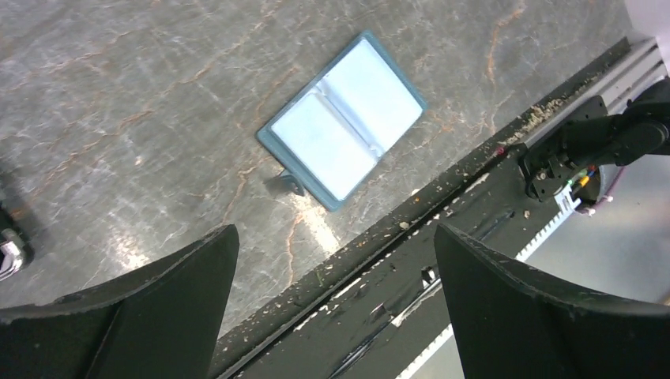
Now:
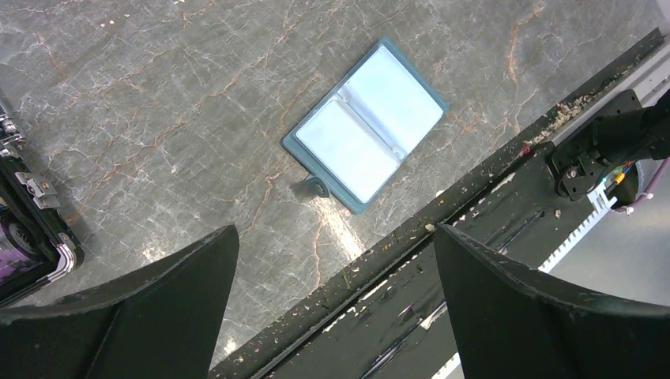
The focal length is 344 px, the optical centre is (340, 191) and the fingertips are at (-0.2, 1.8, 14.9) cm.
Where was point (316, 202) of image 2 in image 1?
[291, 198]
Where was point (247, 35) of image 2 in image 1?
[222, 19]
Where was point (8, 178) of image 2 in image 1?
out of view
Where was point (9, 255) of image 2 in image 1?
out of view
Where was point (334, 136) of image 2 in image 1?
[311, 131]
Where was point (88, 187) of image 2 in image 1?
[39, 177]
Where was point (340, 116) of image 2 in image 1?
[319, 110]
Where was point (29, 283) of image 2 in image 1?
out of view
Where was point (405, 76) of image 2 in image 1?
[386, 71]
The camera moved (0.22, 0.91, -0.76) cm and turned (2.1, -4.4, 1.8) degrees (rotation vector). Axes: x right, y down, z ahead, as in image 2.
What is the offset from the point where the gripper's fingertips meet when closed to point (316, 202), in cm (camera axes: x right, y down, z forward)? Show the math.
Same point in image 1: (291, 198)
Lens distortion: small
With the camera's turn undone = (291, 198) rotated by (-2.1, 4.4, -1.8) degrees = (318, 212)
Disparity in y = 212 - 202 = 10 px
Pixels from centre = 212 - 191 = 21 px
Depth = (focal length * move down - pixels from centre * move ahead) / disparity = (344 * 0.91 - 21 * (-0.76)) / 10 = (313.04 - (-15.96)) / 10 = 329 / 10 = 32.9 cm
Right of the camera = (x - centre x) * depth / focal length = (316 - 340) * 32.9 / 344 = -2.3 cm
Down from the camera = (y - centre y) * depth / focal length = (202 - 191) * 32.9 / 344 = 1.1 cm
From the fingertips = (right, down, depth) - fingertips = (-2.3, 1.1, 32.9) - (-0.2, 1.8, 14.9) = (-2.1, -0.7, 18.0) cm
If I closed now, would that point be between the fingertips? no
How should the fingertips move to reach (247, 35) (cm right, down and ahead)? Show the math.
Same point in image 1: (222, 19)
Lens distortion: small
With the camera's turn undone = (222, 19) rotated by (-2.1, 4.4, -1.8) degrees = (248, 41)
Disparity in y = 41 - 35 = 6 px, too small to triangulate
Depth ~ 31.8 cm
Right of the camera = (x - centre x) * depth / focal length = (247 - 340) * 31.8 / 344 = -8.6 cm
Down from the camera = (y - centre y) * depth / focal length = (35 - 191) * 31.8 / 344 = -14.4 cm
From the fingertips = (right, down, depth) - fingertips = (-8.6, -14.4, 31.8) - (-0.2, 1.8, 14.9) = (-8.4, -16.2, 16.9) cm
If I closed now, would that point be between the fingertips? no
